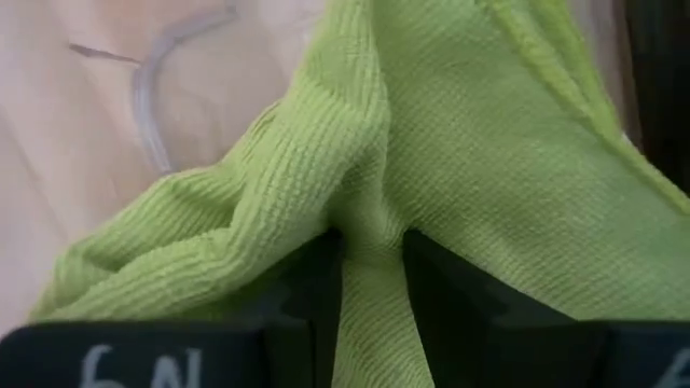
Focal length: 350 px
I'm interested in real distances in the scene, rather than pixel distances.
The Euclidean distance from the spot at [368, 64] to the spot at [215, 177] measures 5.2 centimetres.
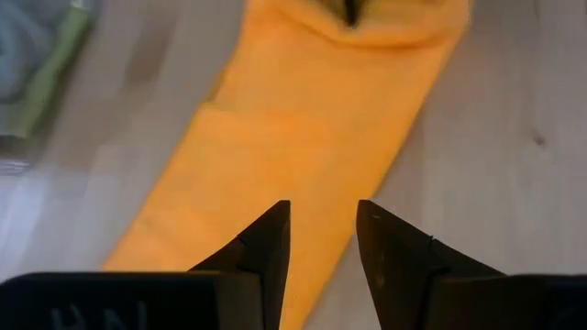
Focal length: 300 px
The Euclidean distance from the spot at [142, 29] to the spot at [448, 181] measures 33.5 centimetres.
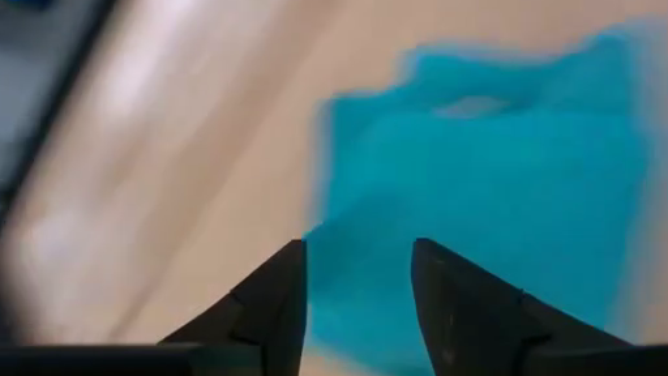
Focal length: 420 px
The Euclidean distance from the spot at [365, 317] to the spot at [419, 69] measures 13.6 centimetres.
